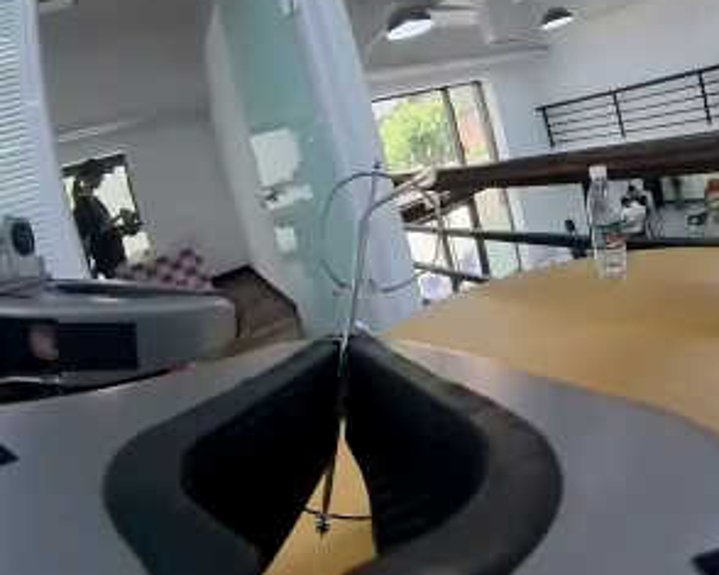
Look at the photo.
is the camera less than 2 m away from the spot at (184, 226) No
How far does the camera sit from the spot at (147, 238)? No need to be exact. About 3.6 m
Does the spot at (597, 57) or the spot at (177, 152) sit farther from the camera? The spot at (597, 57)
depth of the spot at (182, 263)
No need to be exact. About 2.5 m
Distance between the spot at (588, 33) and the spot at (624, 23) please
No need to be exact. About 0.7 m
